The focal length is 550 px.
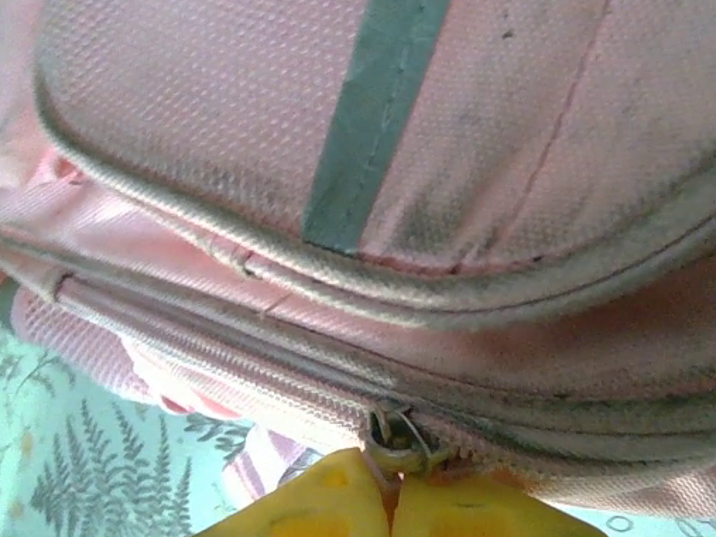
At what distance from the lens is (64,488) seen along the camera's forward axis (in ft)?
1.063

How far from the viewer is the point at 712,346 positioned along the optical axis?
0.250 feet

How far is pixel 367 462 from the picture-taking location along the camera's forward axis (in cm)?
8.4

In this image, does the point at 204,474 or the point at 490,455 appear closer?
the point at 490,455

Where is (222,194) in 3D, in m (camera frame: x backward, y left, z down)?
(-0.101, 0.024, -0.013)

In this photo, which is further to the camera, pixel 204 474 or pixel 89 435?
pixel 89 435

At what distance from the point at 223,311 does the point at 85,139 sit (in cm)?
4.3

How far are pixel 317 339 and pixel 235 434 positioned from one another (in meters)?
0.162

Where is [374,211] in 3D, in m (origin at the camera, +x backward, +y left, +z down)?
(-0.091, -0.003, -0.009)

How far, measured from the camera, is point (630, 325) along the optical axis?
80 mm

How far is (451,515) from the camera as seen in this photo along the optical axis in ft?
0.231

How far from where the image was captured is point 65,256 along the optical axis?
15.2cm

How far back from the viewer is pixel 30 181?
163mm

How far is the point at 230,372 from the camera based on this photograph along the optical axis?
4.32 inches

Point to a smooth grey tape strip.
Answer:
(382, 89)

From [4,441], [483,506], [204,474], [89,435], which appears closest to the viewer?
[483,506]

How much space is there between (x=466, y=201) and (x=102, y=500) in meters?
0.298

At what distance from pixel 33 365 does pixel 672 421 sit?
1.232 feet
